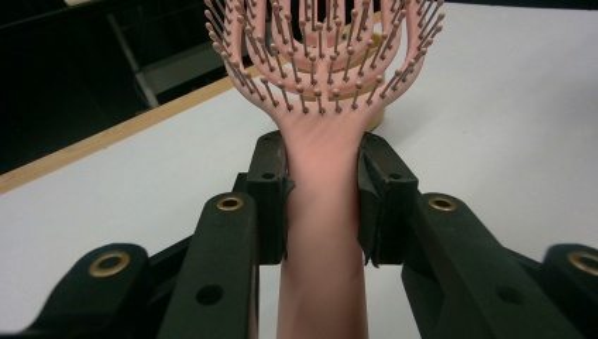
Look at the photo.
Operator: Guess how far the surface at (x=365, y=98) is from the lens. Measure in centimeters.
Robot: about 9.5 cm
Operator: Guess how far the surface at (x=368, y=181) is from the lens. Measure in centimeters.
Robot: about 8.7 cm
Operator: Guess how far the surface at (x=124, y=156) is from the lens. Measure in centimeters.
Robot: about 33.5 cm
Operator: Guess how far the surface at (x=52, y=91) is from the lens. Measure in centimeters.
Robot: about 135.9 cm
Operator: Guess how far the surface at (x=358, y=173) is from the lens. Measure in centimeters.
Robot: about 9.1 cm
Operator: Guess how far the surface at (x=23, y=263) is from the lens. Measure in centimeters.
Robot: about 23.4 cm
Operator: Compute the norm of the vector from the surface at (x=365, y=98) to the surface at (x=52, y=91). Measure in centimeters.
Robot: about 172.2 cm
